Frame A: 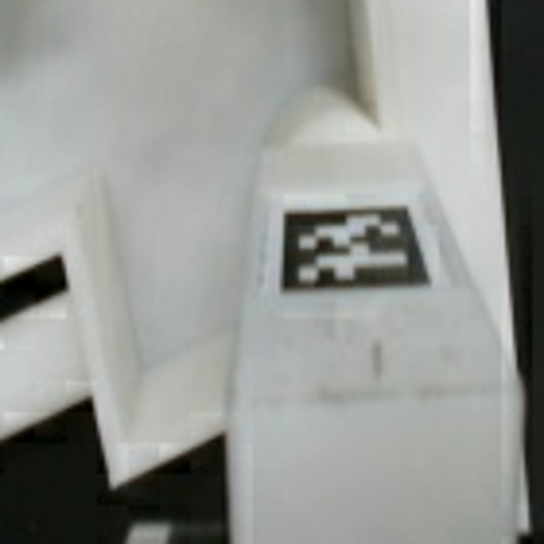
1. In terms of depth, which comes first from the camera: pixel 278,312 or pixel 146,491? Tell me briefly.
Closer: pixel 278,312
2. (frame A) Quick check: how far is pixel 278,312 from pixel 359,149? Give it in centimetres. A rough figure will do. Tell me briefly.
Somewhere around 6 centimetres.
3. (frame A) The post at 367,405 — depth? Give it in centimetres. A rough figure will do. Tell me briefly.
Close to 6 centimetres.
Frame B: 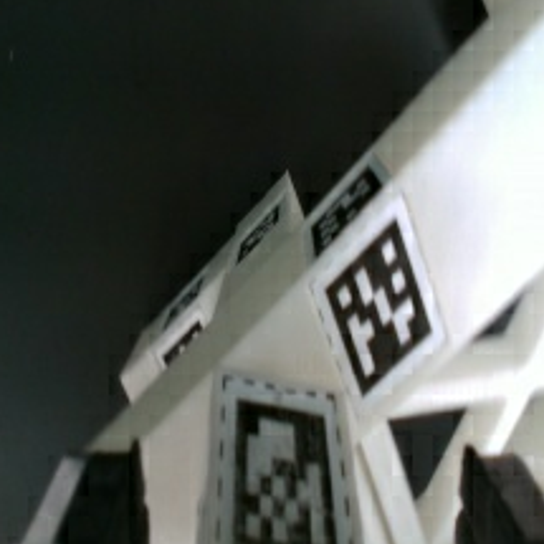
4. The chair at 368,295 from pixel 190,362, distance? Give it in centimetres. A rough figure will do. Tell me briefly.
Roughly 5 centimetres in a straight line.
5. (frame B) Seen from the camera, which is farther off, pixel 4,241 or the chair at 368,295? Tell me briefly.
That would be pixel 4,241.
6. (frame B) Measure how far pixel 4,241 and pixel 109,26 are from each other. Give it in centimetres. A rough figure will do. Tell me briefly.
Just about 8 centimetres.
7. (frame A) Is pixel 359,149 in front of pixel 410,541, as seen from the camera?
Nope.
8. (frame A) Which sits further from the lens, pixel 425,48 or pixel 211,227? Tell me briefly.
Pixel 211,227, by depth.
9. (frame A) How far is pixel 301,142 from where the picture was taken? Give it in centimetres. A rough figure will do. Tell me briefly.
Somewhere near 13 centimetres.
